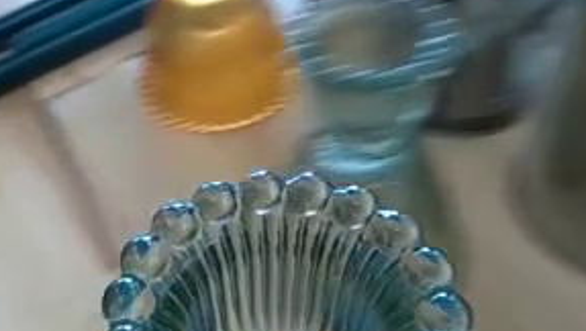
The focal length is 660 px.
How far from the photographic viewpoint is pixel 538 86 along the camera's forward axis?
255 mm

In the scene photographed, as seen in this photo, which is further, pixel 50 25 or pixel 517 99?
pixel 50 25

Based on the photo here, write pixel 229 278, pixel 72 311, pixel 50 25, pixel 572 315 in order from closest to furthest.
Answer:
pixel 229 278 < pixel 572 315 < pixel 72 311 < pixel 50 25

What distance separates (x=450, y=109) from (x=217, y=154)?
0.290 feet

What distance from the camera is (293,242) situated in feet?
0.262

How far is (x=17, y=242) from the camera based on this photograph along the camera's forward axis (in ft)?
1.366

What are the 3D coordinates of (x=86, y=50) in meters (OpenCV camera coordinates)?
(-0.171, -0.095, 0.541)

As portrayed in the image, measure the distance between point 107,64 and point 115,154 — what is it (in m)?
0.101

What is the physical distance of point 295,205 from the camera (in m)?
0.078

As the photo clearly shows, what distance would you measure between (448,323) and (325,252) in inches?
0.66

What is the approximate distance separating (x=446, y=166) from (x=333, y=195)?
0.590ft

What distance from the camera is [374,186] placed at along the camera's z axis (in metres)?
0.192

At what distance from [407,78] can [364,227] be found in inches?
3.37

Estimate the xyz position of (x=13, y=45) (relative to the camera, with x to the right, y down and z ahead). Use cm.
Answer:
(-22.9, -9.8, 52.8)

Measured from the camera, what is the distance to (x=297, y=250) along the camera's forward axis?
0.080m

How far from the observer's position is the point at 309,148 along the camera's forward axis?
0.260 m

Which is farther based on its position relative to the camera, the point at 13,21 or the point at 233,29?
the point at 13,21

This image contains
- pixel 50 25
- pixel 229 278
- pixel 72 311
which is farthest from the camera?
pixel 50 25

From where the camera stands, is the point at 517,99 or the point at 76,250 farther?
the point at 76,250

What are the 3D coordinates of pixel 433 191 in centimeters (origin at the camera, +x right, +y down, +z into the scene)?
(4.1, 0.8, 20.5)

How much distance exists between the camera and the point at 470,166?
250 mm

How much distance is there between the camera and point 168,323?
7.4cm

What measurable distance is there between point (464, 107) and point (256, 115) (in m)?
0.079
